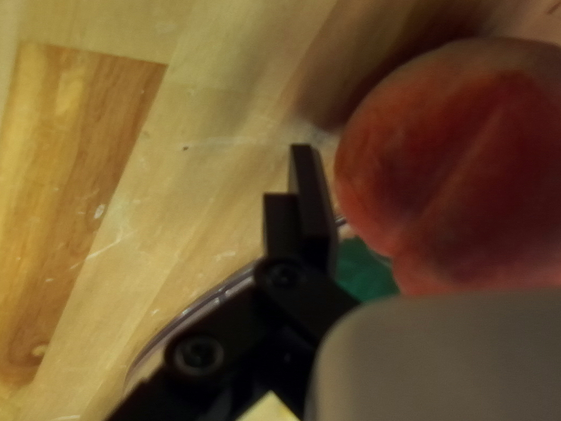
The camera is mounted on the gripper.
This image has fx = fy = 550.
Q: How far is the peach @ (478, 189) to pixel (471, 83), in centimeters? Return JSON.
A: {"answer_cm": 2.5}
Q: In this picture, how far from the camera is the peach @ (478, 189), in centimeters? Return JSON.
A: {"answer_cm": 13.2}
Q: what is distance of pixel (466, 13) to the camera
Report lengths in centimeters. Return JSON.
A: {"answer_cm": 15.6}
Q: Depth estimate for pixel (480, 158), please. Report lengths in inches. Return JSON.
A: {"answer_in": 5.2}
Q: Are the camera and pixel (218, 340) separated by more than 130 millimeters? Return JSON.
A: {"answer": false}
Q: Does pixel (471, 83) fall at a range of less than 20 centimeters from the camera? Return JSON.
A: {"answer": true}
